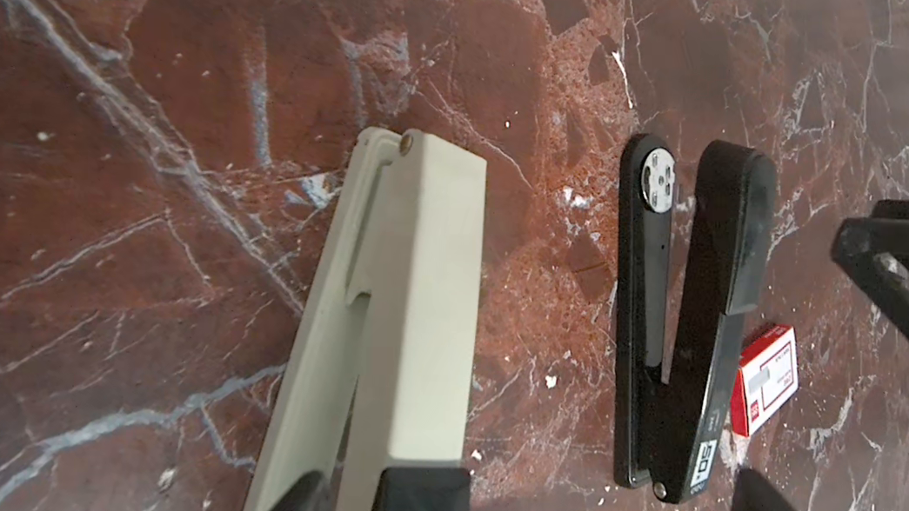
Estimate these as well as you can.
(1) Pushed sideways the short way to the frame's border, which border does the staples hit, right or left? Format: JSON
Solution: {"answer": "right"}
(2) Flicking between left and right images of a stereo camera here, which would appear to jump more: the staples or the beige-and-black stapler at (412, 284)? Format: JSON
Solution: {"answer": "the beige-and-black stapler"}
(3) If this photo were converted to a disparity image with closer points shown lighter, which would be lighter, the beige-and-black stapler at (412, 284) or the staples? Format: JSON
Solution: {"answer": "the beige-and-black stapler"}
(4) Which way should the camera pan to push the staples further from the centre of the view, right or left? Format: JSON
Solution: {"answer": "left"}
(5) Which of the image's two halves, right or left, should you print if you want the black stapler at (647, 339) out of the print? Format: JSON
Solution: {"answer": "left"}
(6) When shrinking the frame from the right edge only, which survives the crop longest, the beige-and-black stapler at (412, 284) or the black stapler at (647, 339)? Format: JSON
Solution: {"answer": "the beige-and-black stapler"}
